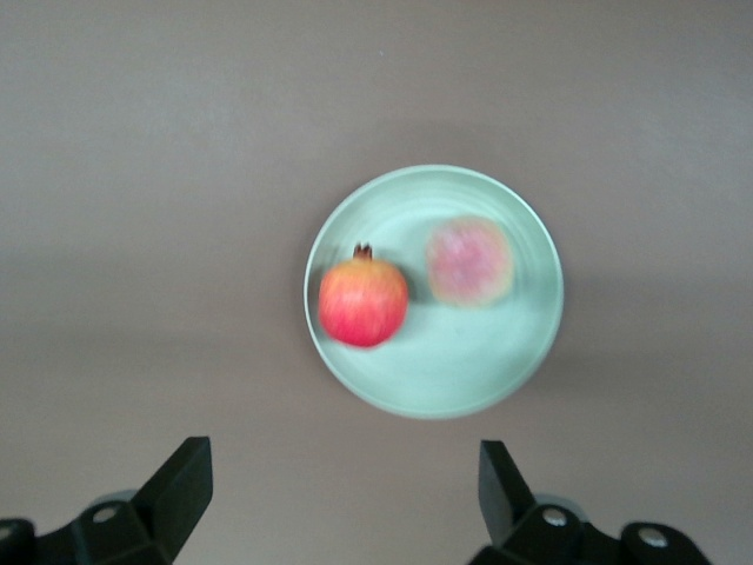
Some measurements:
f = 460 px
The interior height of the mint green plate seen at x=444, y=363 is 19 mm.
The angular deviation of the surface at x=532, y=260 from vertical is 68°.
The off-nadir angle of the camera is 11°.
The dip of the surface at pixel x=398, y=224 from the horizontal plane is 5°.
